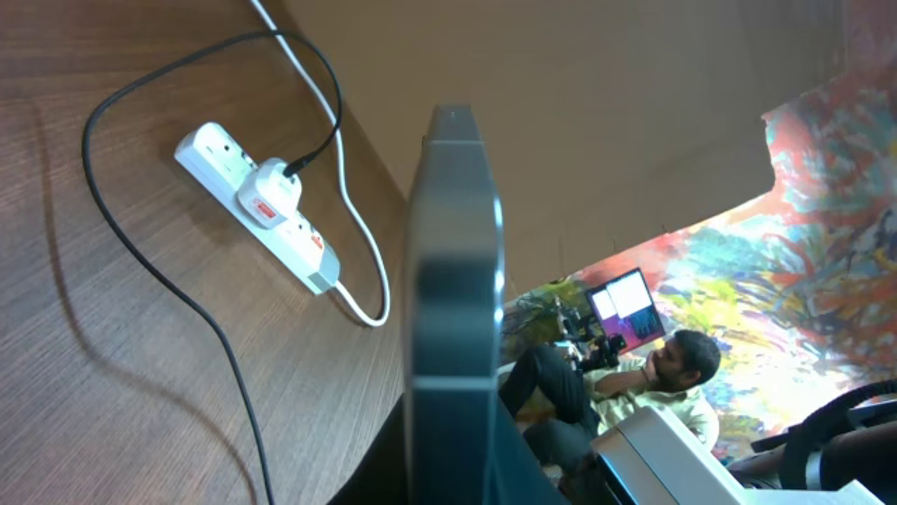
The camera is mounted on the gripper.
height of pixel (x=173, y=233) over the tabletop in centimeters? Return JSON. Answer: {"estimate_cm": 0.0}
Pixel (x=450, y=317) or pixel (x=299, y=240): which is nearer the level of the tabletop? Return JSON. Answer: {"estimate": "pixel (x=299, y=240)"}
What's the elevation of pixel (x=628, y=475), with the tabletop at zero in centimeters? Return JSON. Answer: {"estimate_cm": 27.9}
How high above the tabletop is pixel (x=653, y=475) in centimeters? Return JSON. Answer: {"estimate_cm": 28.6}
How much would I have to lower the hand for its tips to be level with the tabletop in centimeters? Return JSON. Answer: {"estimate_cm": 25.5}
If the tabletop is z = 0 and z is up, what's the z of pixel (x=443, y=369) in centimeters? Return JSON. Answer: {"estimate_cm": 27.4}
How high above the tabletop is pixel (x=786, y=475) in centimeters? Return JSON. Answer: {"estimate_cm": 33.3}
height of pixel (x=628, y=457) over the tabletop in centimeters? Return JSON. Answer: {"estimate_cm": 28.1}
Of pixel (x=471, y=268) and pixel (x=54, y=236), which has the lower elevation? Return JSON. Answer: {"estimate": "pixel (x=54, y=236)"}
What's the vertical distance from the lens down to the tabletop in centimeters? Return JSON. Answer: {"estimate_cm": 29.6}
